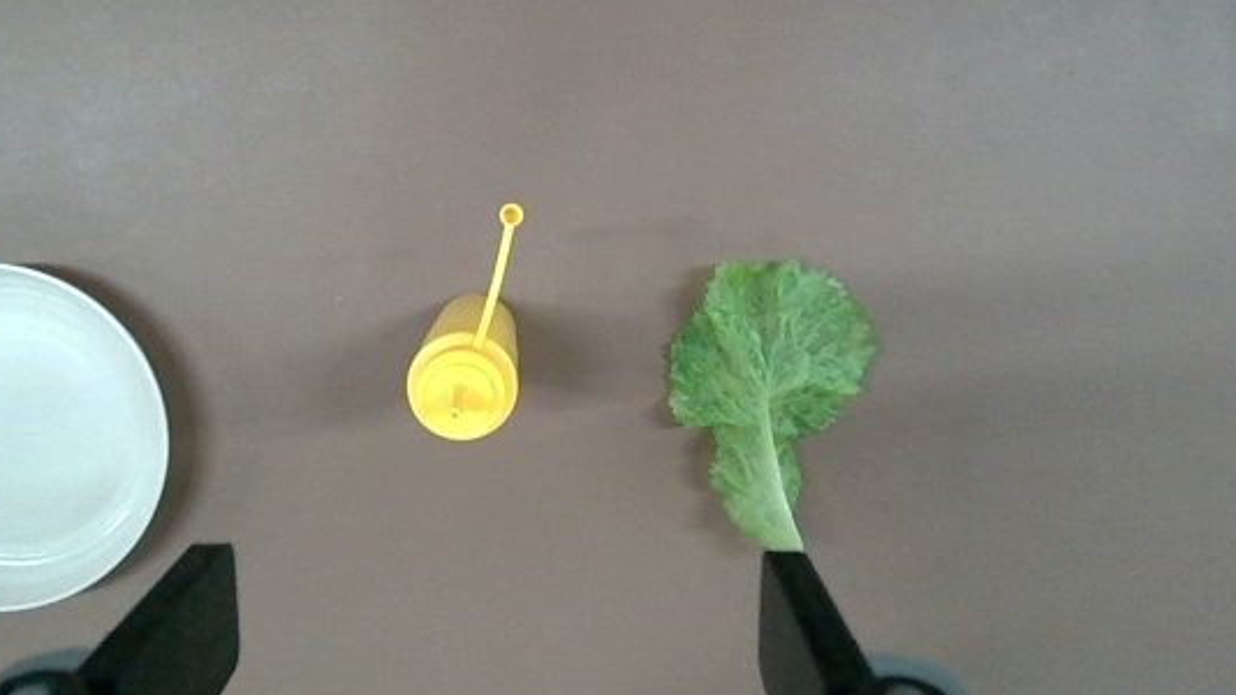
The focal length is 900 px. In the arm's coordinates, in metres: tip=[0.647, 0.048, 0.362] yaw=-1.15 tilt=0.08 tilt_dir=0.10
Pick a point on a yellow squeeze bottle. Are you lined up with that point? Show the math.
Yellow squeeze bottle: pixel (464, 369)
Where the gripper would land: (527, 321)
Offset right in the image ≈ -0.025 m
Offset up in the image ≈ -0.001 m
Image right, in the arm's axes = (cos(yaw), sin(yaw)) = (cos(-1.15), sin(-1.15)) = (0.408, -0.913)
Image up, in the arm's axes = (-sin(yaw), cos(yaw)) = (0.913, 0.408)
Move = offset right · image right + offset up · image up = -0.025 · (0.408, -0.913) + (-0.001) · (0.913, 0.408) = (-0.011, 0.022) m
New position = tip + move = (0.647, 0.048) + (-0.011, 0.022) = (0.636, 0.070) m
Distance to move = √((-0.011)² + 0.022²) = 0.025 m
Lined up (within 0.02 m)? 0.025 ≥ 0.02, so no
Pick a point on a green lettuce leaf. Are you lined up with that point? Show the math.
Green lettuce leaf: pixel (774, 355)
Where the gripper would land: (527, 321)
Offset right in the image ≈ 0.141 m
Offset up in the image ≈ -0.020 m
Image right, in the arm's axes = (cos(yaw), sin(yaw)) = (cos(-1.15), sin(-1.15)) = (0.408, -0.913)
Image up, in the arm's axes = (-sin(yaw), cos(yaw)) = (0.913, 0.408)
Move = offset right · image right + offset up · image up = 0.141 · (0.408, -0.913) + (-0.020) · (0.913, 0.408) = (0.039, -0.137) m
New position = tip + move = (0.647, 0.048) + (0.039, -0.137) = (0.686, -0.089) m
Distance to move = √(0.039² + (-0.137)²) = 0.142 m
Lined up (within 0.02 m)? 0.142 ≥ 0.02, so no
